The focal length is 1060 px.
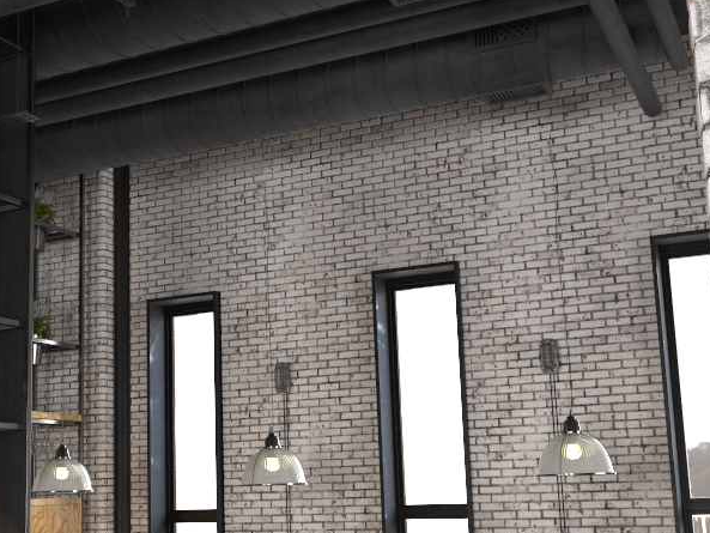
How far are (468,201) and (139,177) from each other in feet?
11.6

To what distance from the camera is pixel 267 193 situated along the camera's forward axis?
33.5 feet

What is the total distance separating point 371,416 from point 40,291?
3.81 meters

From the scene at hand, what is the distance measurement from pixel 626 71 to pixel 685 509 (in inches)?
136

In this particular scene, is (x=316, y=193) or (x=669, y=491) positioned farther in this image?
(x=316, y=193)

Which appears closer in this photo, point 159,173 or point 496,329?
point 496,329

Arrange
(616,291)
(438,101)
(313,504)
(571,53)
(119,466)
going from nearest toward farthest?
(571,53) < (438,101) < (616,291) < (313,504) < (119,466)

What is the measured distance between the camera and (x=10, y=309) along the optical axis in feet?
21.4

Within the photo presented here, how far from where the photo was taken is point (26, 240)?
6529mm

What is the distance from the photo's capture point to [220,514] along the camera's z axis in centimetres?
975

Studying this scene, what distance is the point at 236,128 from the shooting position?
340 inches

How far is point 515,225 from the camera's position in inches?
361

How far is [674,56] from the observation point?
7464mm

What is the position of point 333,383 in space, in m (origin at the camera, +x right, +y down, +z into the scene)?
(-0.20, 1.06, 9.58)

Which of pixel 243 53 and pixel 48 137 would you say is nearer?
pixel 243 53

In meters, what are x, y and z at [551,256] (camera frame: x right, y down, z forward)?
(1.64, -0.08, 9.00)

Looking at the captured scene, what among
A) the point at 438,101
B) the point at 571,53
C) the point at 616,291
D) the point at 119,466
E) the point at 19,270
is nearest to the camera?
the point at 19,270

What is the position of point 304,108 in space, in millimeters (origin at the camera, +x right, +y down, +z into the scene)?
(-397, -1234, 8353)

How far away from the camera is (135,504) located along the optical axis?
1018 centimetres

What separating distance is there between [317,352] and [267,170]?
1867mm

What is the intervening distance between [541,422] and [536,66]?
292cm

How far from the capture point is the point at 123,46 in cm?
688

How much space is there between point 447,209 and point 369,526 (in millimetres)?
2866
